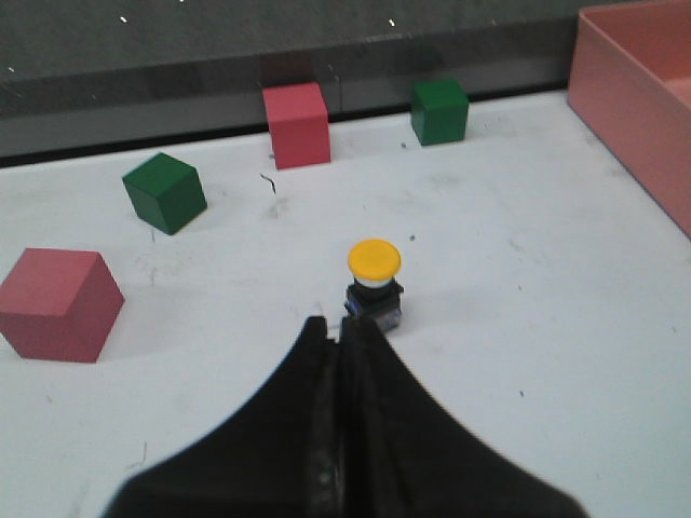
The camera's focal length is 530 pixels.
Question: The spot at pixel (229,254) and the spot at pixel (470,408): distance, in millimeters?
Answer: 244 mm

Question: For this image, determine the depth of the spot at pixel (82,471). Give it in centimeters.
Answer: 34 cm

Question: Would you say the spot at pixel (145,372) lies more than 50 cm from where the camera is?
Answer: no

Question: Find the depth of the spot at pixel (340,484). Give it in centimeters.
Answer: 9 cm

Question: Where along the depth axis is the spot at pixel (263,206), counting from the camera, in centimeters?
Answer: 52 cm

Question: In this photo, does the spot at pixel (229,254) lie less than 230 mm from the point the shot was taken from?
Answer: no

